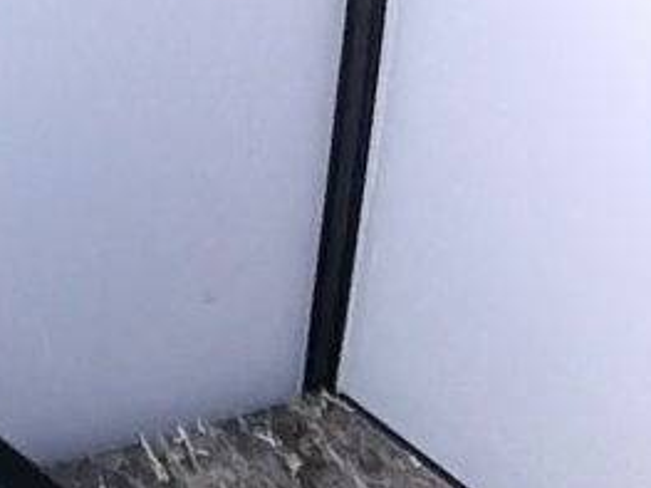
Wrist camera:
Checking the point at <251, 320> against the point at <595, 13>, the farther from the camera turns out to be the point at <251, 320>.
In camera coordinates, the point at <575, 286> has a depth of 0.702 metres.
Between the point at <251, 234> and the point at <639, 3>, the greater distance from the camera belongs to the point at <251, 234>.
